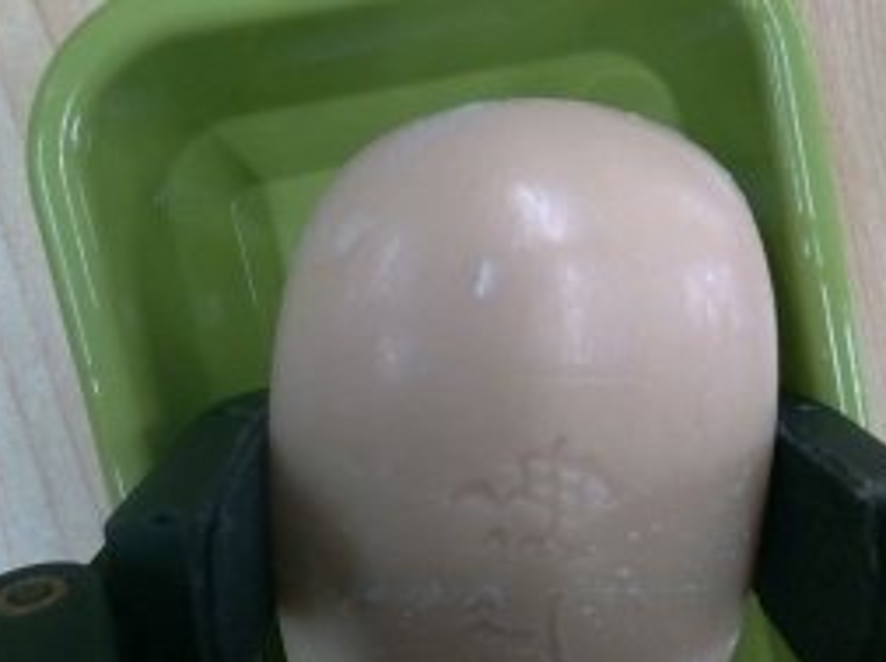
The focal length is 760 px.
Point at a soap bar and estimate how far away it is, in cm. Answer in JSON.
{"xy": [527, 352], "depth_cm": 7.2}
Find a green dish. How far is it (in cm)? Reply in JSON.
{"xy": [215, 96], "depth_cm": 10.5}
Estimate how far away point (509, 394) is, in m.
0.073
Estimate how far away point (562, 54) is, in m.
0.118
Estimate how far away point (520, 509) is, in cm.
7.6
